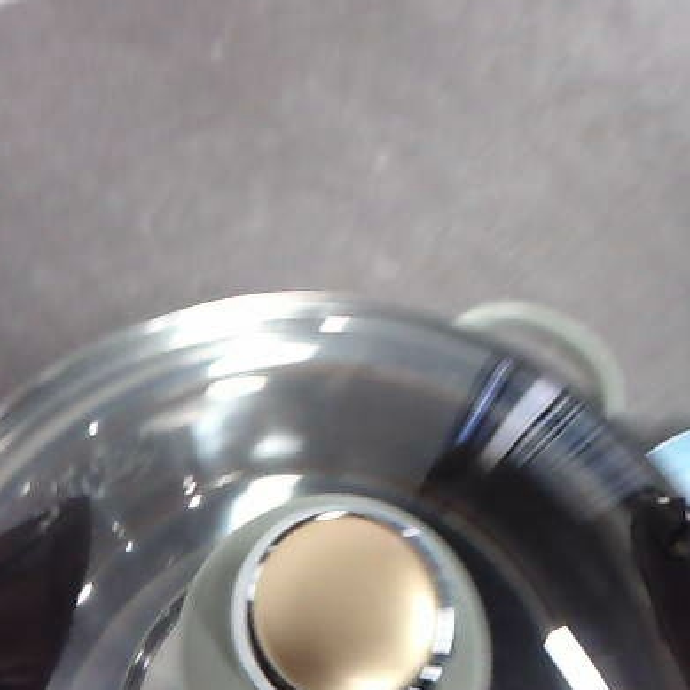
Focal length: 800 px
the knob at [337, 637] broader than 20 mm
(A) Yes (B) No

(A)

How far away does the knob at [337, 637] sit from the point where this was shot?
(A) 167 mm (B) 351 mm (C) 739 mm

(A)

